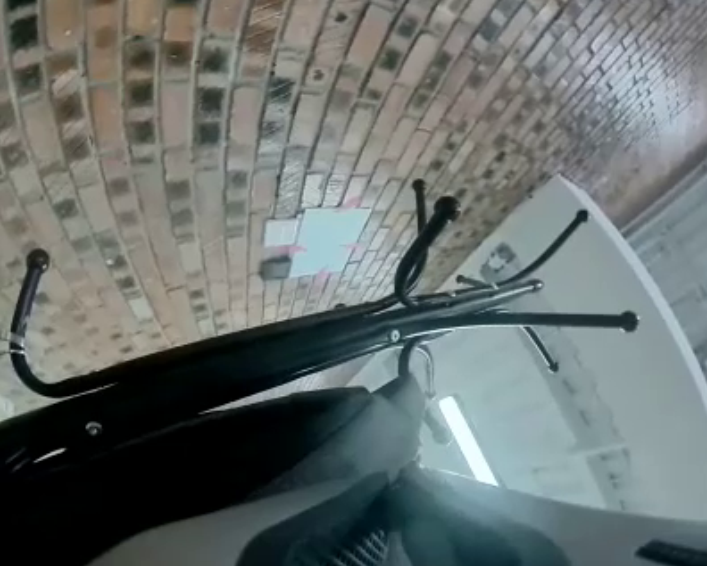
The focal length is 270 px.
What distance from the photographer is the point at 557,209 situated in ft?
3.392

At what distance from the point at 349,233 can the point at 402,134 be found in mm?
346

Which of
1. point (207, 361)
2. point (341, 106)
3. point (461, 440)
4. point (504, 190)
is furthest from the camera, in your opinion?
point (461, 440)

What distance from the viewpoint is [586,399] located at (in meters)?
1.168

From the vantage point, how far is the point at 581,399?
1197 mm

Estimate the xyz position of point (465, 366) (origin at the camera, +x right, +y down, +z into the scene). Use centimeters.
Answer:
(92.2, 67.7, 202.3)

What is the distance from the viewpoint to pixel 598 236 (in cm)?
88.6

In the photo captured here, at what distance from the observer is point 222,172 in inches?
21.87

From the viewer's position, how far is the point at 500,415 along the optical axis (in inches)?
67.69

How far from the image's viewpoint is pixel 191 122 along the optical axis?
44.5 cm

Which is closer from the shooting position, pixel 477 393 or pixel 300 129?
pixel 300 129

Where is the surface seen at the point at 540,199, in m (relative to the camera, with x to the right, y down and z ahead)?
(0.852, -0.434, 1.100)

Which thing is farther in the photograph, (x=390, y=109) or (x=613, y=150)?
(x=613, y=150)

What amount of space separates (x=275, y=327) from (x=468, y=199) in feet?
3.214

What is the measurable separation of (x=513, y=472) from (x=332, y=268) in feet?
7.074

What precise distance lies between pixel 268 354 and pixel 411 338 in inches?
5.36

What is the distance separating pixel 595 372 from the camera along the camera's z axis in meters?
0.961

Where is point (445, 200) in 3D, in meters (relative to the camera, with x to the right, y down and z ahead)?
(0.070, -0.067, 0.206)

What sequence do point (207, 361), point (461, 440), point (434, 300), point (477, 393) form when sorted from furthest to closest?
point (477, 393) → point (461, 440) → point (434, 300) → point (207, 361)

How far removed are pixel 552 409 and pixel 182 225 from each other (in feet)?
6.874

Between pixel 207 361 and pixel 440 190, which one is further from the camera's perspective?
pixel 440 190

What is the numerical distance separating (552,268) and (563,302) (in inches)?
6.71

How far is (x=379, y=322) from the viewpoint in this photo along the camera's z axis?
244mm
